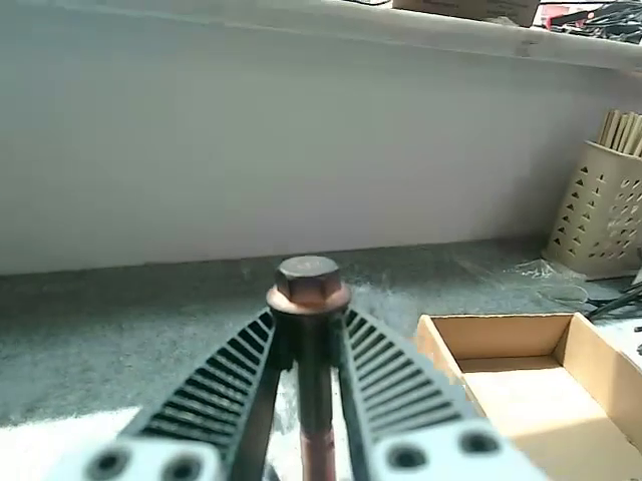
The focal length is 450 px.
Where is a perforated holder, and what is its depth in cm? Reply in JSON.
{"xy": [602, 214], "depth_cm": 52.9}
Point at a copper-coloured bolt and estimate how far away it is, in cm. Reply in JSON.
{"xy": [308, 284], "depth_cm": 11.5}
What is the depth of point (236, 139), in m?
0.45
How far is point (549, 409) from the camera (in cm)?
35.9
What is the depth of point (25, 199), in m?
0.41
